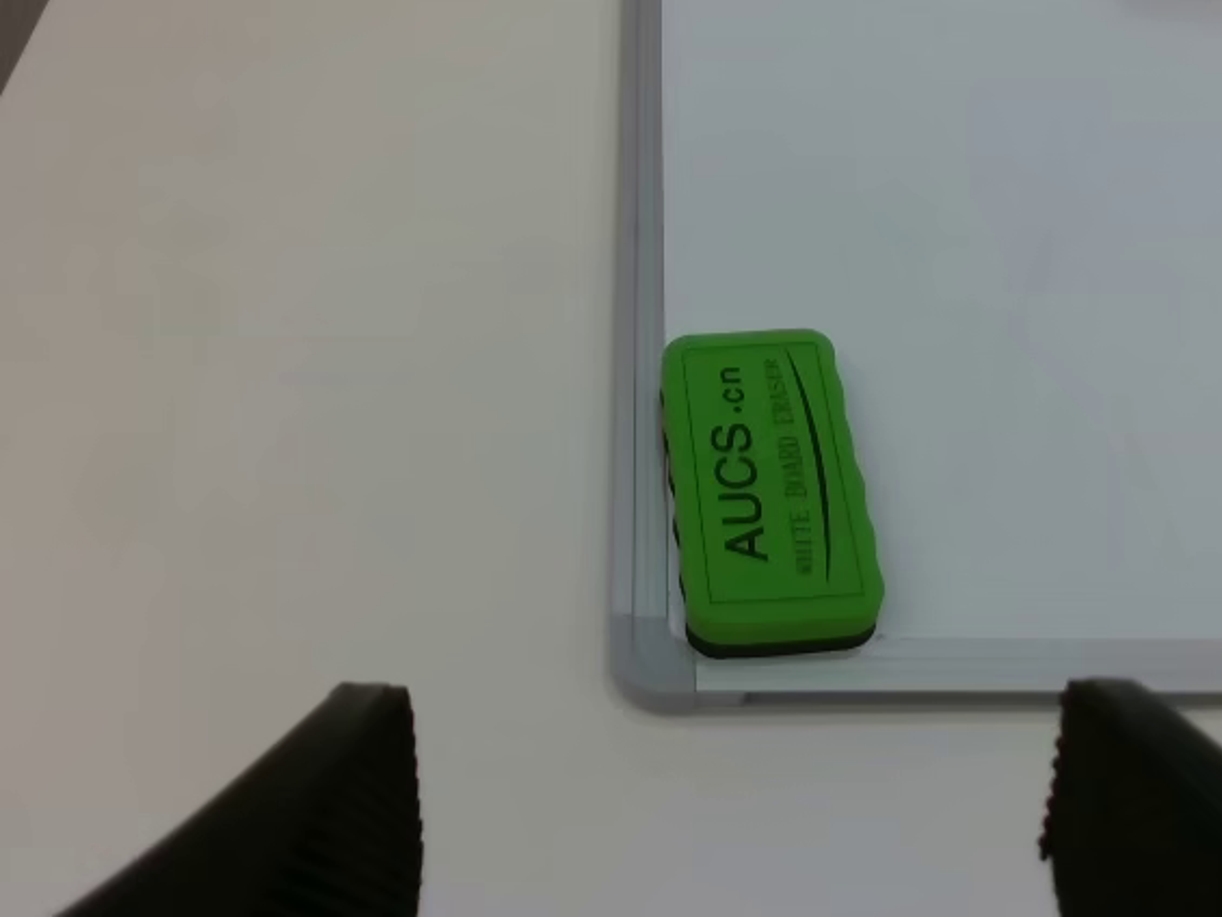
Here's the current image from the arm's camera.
- eraser pixel: x=773, y=494
